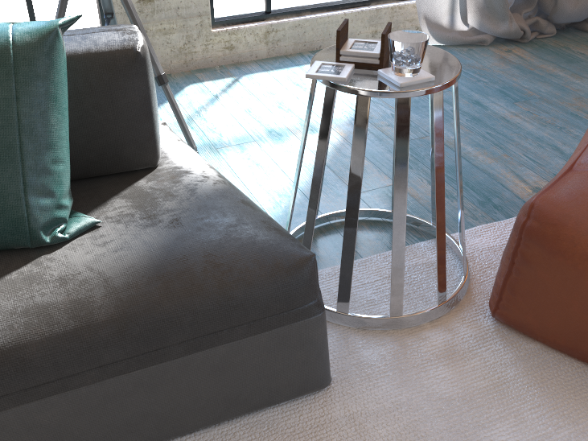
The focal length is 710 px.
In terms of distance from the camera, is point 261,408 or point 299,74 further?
point 299,74

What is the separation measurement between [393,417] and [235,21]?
7.76 feet

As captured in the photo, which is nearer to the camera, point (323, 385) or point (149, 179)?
point (323, 385)

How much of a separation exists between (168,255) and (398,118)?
596 mm

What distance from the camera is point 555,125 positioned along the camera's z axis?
9.35ft

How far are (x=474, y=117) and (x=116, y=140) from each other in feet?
5.58

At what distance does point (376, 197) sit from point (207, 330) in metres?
1.11

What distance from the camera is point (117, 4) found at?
3.11 meters

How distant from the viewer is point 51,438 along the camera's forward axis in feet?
4.50

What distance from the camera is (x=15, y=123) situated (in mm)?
1405

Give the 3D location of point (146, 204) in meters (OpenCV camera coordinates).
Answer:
(-0.33, -0.04, 1.61)

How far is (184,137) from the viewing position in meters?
2.60

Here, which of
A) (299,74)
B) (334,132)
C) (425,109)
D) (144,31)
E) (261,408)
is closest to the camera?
(261,408)

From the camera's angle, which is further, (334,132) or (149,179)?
(334,132)

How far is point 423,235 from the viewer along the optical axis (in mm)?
2194

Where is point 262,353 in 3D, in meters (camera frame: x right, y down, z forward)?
(-0.07, 0.28, 1.50)

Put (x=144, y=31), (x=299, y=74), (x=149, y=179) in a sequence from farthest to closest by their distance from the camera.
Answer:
(x=299, y=74), (x=144, y=31), (x=149, y=179)

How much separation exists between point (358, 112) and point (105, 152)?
61 centimetres

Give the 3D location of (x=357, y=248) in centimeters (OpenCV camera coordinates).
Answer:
(19, 8, 214)

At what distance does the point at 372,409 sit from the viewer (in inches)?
62.6

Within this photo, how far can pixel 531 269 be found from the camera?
1.69 m

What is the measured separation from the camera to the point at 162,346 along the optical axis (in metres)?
1.39

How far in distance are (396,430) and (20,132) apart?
3.28 ft
